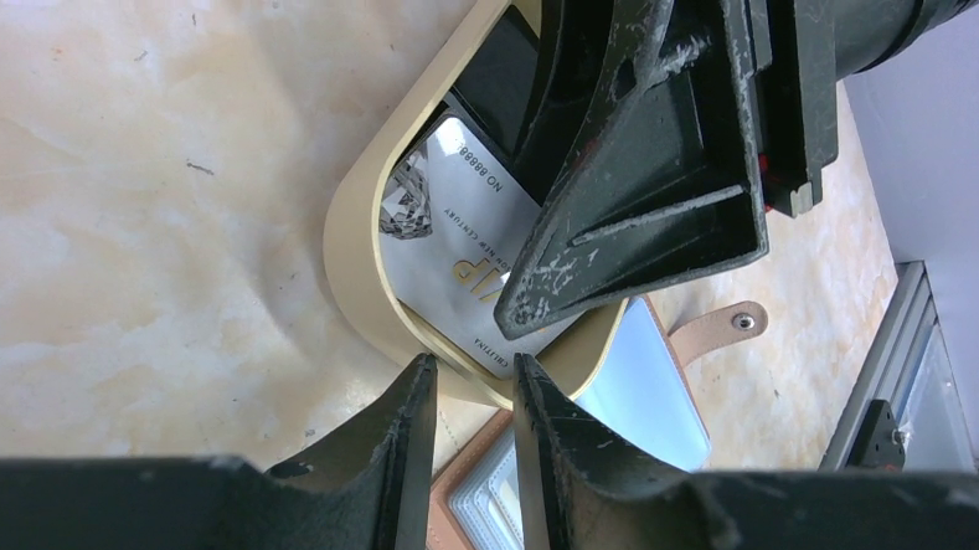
**Question:** Would moving right or moving left take the gripper away from the oval tan tray at (397, 332)?
**Answer:** Right.

**Question:** Considering only the image's vertical axis, to reach the oval tan tray at (397, 332), which way does the white VIP card at (459, 211) need to move?
**Answer:** Down.

